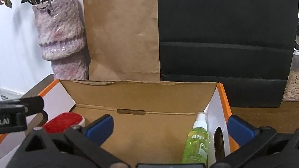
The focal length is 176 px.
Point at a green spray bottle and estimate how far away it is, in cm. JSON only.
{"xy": [196, 142], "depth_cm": 23.1}
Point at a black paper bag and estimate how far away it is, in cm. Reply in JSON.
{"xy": [227, 17], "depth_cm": 27.6}
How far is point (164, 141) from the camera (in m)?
0.270
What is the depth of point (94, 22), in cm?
38.7
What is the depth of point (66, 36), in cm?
36.1
